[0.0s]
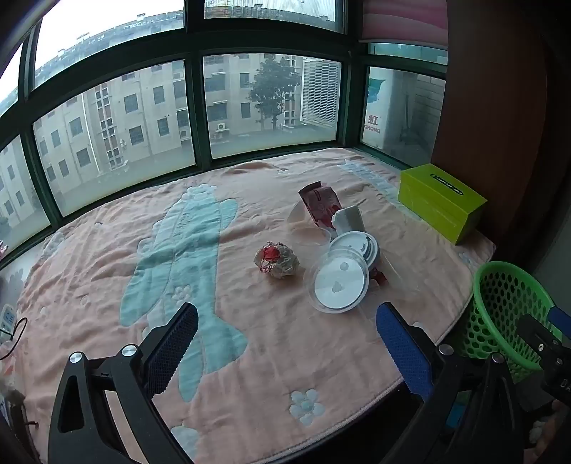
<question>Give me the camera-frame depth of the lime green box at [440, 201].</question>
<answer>39.4 centimeters</answer>
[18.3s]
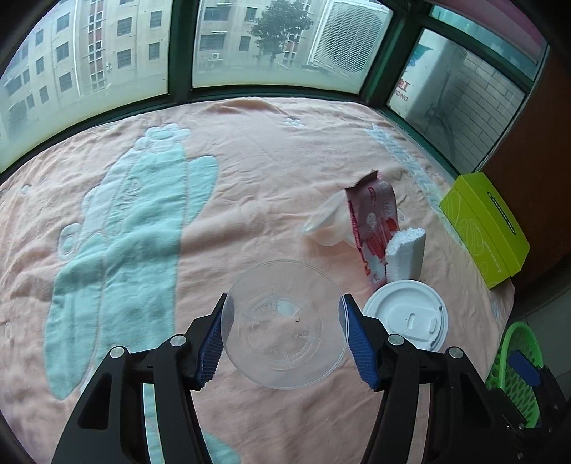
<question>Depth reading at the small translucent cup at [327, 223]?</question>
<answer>23.9 centimeters</answer>
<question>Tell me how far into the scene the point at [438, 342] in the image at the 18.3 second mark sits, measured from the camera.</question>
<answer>15.3 centimeters</answer>
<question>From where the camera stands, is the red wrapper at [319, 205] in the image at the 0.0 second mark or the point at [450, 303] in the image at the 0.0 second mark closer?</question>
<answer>the point at [450, 303] in the image at the 0.0 second mark</answer>
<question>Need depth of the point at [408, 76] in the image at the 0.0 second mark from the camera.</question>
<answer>77.8 centimeters</answer>
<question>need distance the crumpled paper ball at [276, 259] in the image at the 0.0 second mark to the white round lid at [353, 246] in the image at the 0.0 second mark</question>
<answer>11.8 centimeters</answer>
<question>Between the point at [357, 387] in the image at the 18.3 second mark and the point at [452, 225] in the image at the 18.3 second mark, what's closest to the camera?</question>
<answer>the point at [357, 387] in the image at the 18.3 second mark</answer>
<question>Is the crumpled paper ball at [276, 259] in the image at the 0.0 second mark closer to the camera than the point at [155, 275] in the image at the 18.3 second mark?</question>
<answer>no</answer>
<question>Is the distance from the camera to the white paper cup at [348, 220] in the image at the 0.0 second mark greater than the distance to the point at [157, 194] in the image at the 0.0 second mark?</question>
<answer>no</answer>
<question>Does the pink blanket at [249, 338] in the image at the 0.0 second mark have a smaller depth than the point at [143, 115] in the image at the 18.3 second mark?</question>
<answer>yes</answer>
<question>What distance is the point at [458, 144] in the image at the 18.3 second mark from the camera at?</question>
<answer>79.1 centimeters</answer>
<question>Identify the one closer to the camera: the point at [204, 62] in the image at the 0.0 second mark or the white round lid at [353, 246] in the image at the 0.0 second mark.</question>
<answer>the white round lid at [353, 246] in the image at the 0.0 second mark</answer>
